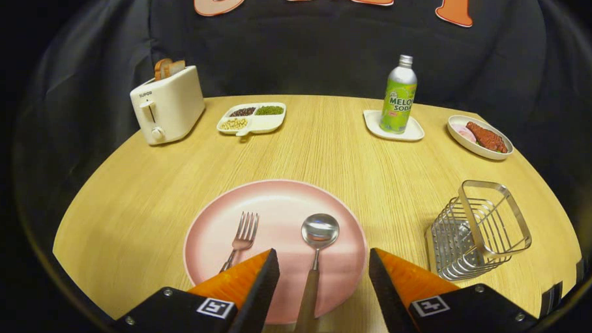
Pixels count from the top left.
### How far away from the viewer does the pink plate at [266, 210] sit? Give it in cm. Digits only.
27

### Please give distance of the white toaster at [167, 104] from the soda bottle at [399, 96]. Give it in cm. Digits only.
48

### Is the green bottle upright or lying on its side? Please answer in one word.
Upright

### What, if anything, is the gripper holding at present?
The gripper does not appear to be holding anything.

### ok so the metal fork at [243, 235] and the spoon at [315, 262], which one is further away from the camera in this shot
metal fork

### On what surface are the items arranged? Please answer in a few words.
A light wooden table

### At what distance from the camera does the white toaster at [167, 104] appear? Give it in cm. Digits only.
38

